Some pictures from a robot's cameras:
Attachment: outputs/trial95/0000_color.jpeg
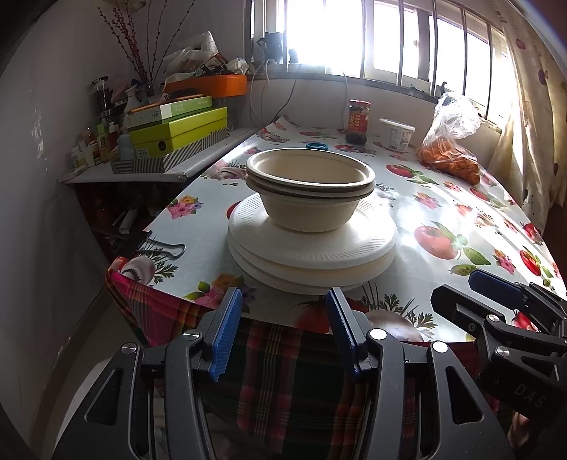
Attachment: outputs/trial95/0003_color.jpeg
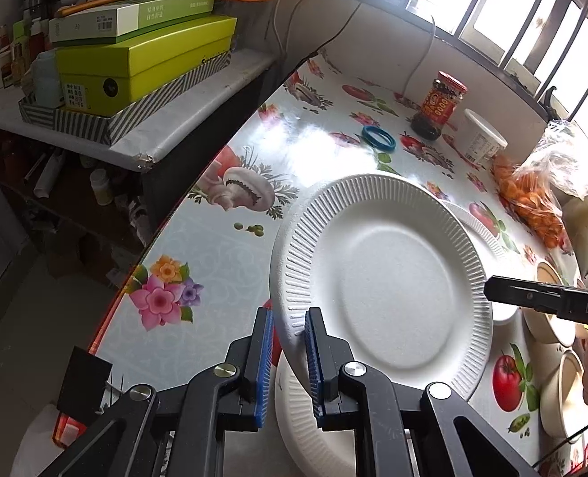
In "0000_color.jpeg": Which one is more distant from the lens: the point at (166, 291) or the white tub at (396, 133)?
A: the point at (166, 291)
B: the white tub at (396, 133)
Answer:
B: the white tub at (396, 133)
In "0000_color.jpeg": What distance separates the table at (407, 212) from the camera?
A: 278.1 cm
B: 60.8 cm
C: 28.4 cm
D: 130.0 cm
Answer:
C: 28.4 cm
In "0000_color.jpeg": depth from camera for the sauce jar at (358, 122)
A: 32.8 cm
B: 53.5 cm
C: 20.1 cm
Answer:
B: 53.5 cm
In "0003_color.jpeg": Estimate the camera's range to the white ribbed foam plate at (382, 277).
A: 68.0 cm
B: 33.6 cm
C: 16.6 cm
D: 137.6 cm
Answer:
C: 16.6 cm
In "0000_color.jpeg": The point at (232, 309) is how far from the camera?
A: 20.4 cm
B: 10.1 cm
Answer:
B: 10.1 cm
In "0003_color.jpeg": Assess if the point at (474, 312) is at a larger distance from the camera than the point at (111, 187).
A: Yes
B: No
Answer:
B: No
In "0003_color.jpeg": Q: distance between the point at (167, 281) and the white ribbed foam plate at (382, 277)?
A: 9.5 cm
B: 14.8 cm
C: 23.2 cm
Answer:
B: 14.8 cm
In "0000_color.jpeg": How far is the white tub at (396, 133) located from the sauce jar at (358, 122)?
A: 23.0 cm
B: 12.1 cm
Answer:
B: 12.1 cm
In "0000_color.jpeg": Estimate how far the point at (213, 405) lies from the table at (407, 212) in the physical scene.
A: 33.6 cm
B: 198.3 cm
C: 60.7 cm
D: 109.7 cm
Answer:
A: 33.6 cm
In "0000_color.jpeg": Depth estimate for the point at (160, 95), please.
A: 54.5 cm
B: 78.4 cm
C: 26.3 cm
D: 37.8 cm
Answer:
A: 54.5 cm
